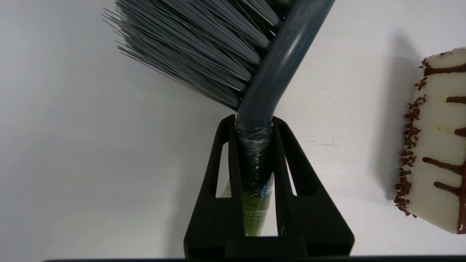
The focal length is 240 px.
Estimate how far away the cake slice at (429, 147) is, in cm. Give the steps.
Physical size ≈ 9.8 cm
Opposite edges: (429, 56), (429, 222)
Size in the image = 222 - 56 = 166 px
Depth = focal length × physical size / size in the image = 240 × 9.8 / 166 = 14.2 cm
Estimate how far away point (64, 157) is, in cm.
15.2
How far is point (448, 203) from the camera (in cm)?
12.3
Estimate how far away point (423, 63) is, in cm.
14.2
